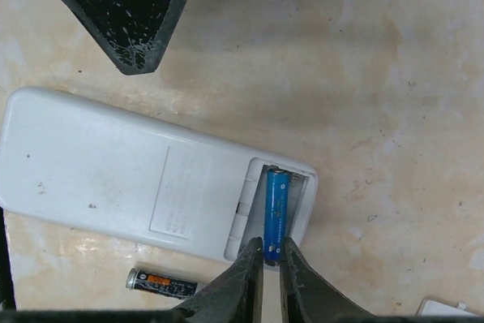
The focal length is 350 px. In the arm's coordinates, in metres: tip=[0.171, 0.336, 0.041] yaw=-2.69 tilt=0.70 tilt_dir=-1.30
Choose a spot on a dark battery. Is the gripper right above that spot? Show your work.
Dark battery: pixel (143, 280)
Where the gripper would land: (268, 237)
Offset right in the image ≈ -0.058 m
Offset up in the image ≈ -0.022 m
Image right, in the arm's axes = (cos(yaw), sin(yaw)) = (cos(-2.69), sin(-2.69)) = (-0.900, -0.436)
Image up, in the arm's axes = (-sin(yaw), cos(yaw)) = (0.436, -0.900)
Move = offset right · image right + offset up · image up = -0.058 · (-0.900, -0.436) + (-0.022) · (0.436, -0.900) = (0.043, 0.045) m
Goal = tip + move = (0.171, 0.336) + (0.043, 0.045) = (0.214, 0.381) m
Length of the move = √(0.043² + 0.045²) = 0.062 m
Lined up (within 0.02 m)? 0.062 ≥ 0.02, so no
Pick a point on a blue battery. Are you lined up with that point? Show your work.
Blue battery: pixel (277, 176)
Where the gripper would land: (268, 237)
Offset right in the image ≈ 0.005 m
Offset up in the image ≈ 0.028 m
Image right, in the arm's axes = (cos(yaw), sin(yaw)) = (cos(-2.69), sin(-2.69)) = (-0.900, -0.436)
Image up, in the arm's axes = (-sin(yaw), cos(yaw)) = (0.436, -0.900)
Move = offset right · image right + offset up · image up = 0.005 · (-0.900, -0.436) + 0.028 · (0.436, -0.900) = (0.008, -0.027) m
Goal = tip + move = (0.171, 0.336) + (0.008, -0.027) = (0.179, 0.309) m
Length of the move = √(0.008² + (-0.027)²) = 0.028 m
Lined up (within 0.02 m)? 0.028 ≥ 0.02, so no
